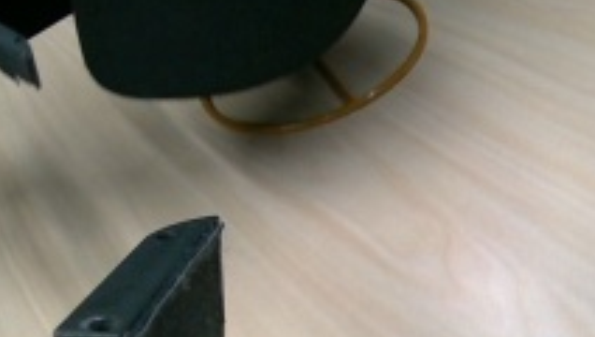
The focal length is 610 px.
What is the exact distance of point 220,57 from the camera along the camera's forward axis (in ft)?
0.897

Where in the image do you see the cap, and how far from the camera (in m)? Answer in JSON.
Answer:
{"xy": [228, 1], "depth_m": 0.270}

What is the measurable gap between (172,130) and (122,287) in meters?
0.339

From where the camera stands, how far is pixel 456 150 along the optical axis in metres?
0.310

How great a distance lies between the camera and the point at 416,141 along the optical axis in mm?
324

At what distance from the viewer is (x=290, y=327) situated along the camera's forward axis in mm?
271

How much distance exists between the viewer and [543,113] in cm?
30.8

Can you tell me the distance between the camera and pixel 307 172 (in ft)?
1.107

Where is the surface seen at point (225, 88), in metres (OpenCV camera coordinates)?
(-0.030, -0.035, 0.274)

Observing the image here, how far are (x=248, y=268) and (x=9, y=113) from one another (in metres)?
0.296

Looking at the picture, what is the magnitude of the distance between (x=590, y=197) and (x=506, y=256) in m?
0.048

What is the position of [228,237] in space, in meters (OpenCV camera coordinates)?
(-0.035, 0.036, 0.325)

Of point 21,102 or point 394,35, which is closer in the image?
point 394,35

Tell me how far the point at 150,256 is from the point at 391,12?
36.3 cm

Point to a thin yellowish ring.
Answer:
(326, 71)

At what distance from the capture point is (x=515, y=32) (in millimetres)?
361

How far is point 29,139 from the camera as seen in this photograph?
0.465 metres

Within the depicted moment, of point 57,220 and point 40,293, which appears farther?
point 57,220

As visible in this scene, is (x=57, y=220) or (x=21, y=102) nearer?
(x=57, y=220)
